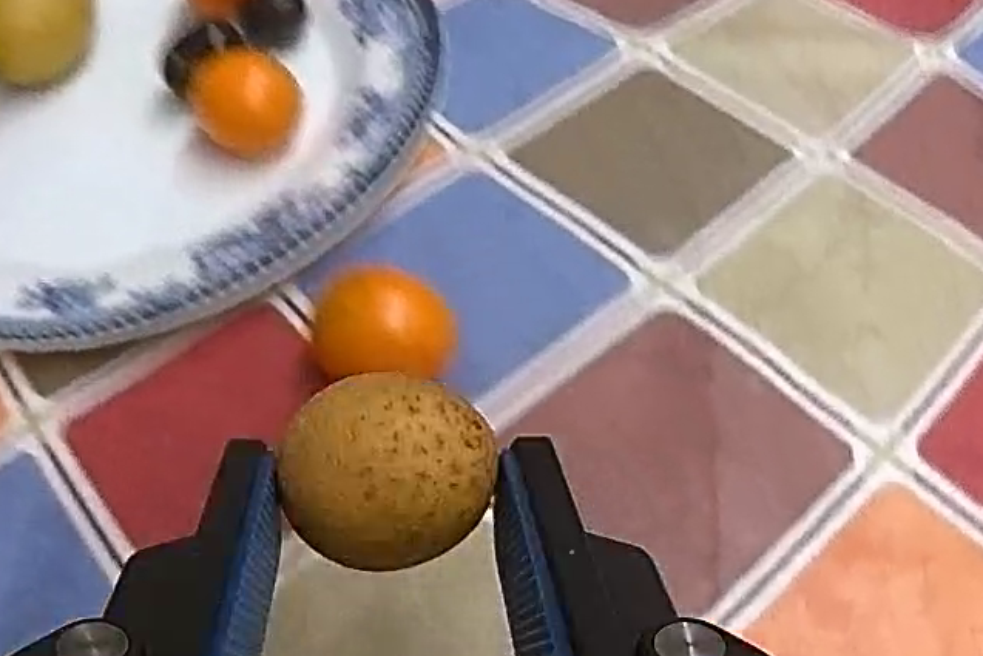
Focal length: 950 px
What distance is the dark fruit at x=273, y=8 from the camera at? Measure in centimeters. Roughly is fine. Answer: 32 centimetres
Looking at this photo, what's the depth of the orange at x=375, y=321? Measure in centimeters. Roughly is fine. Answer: 22 centimetres
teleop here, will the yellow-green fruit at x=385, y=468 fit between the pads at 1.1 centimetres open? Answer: nope
